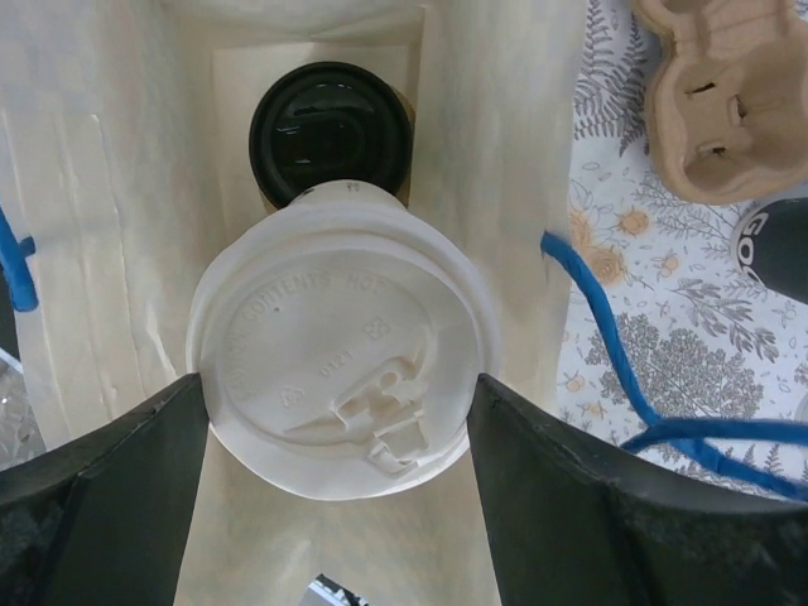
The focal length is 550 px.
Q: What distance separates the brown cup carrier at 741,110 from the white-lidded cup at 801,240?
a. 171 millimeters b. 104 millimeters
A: b. 104 millimeters
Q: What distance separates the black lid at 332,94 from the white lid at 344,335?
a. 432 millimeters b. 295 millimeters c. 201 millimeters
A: c. 201 millimeters
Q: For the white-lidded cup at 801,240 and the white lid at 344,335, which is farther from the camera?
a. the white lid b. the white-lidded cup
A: b. the white-lidded cup
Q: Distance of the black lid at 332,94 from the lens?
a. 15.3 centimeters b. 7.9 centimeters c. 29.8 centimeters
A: c. 29.8 centimeters
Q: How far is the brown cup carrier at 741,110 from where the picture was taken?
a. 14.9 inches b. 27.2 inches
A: a. 14.9 inches
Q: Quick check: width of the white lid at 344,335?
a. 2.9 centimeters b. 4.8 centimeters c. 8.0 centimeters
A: c. 8.0 centimeters
